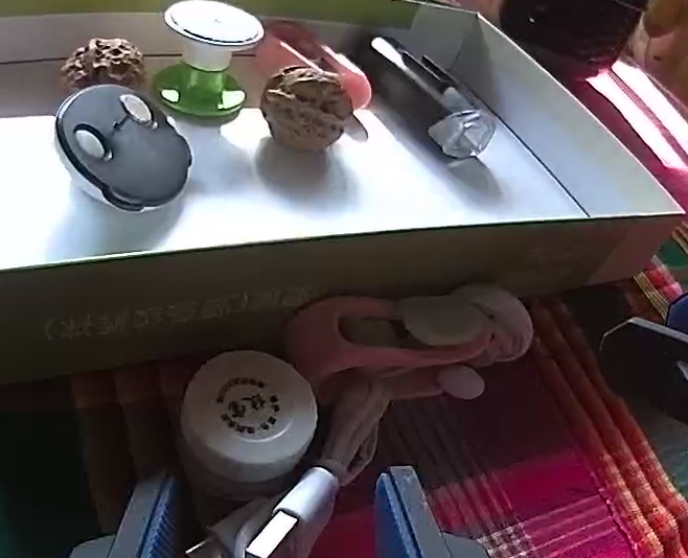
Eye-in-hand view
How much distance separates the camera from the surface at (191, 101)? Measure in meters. 0.215
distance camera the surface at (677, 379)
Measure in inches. 5.1
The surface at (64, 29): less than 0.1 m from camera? no
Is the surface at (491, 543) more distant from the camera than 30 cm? no
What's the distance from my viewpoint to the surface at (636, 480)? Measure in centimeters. 17.0
